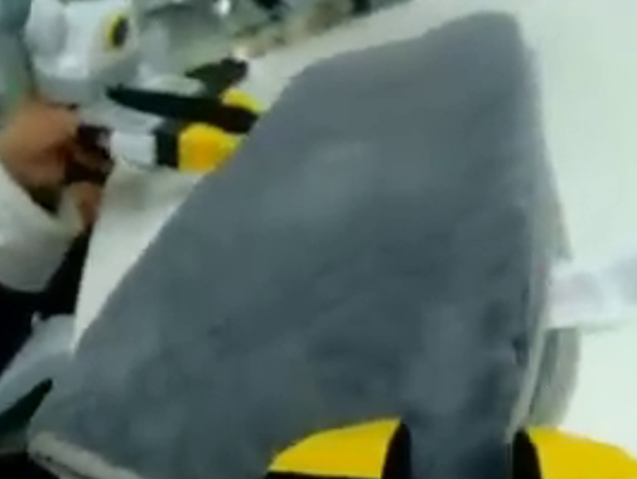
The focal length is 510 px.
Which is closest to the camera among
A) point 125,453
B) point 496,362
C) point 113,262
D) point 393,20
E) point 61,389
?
point 496,362

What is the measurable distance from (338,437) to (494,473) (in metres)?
0.034

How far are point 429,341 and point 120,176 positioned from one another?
387 mm

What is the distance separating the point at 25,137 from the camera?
33.2cm

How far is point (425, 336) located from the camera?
12.9 centimetres

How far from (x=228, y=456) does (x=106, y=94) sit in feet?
0.939

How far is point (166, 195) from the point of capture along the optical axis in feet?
1.171

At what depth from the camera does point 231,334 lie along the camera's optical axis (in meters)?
0.158

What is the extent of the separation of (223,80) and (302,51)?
10.5 cm

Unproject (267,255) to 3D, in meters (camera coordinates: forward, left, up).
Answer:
(0.182, 0.019, -0.006)

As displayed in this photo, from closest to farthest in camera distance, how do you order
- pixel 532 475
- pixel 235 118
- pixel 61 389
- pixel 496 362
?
pixel 532 475, pixel 496 362, pixel 61 389, pixel 235 118

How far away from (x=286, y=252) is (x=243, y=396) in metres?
0.058

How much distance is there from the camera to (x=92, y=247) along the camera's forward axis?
33.5cm

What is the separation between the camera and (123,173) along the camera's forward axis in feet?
1.465

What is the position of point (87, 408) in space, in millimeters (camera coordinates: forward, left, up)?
(156, 83, -58)

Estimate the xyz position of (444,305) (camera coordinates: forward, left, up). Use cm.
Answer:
(13.4, -3.4, -1.8)

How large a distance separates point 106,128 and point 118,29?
0.223ft

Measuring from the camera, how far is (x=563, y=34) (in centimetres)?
34.9

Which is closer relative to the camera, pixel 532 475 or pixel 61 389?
pixel 532 475

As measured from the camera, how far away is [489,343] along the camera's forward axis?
0.119 m

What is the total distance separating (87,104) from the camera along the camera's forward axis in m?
0.320

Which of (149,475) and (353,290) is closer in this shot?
(149,475)

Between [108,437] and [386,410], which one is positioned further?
[108,437]
